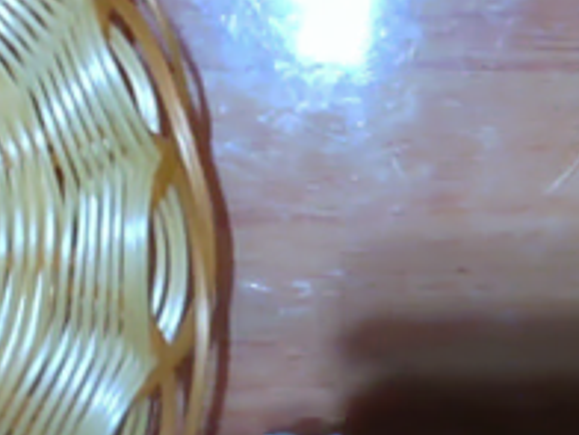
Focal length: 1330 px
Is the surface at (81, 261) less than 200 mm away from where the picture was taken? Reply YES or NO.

NO.

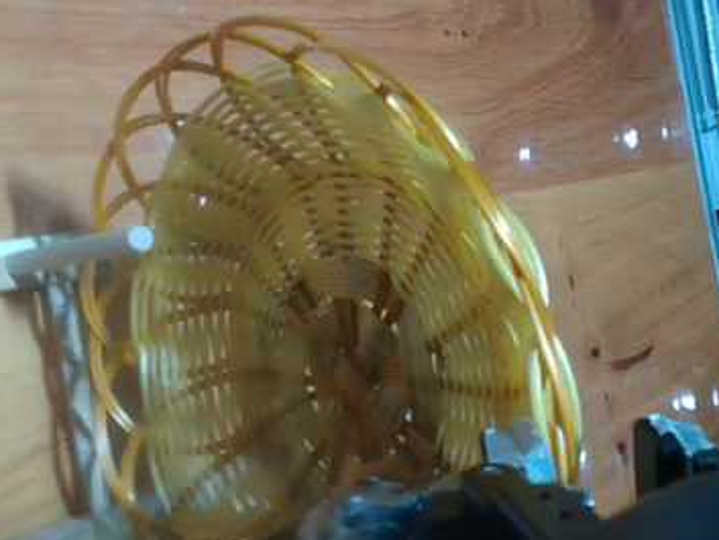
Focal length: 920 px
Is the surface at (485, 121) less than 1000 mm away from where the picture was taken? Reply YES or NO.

YES.

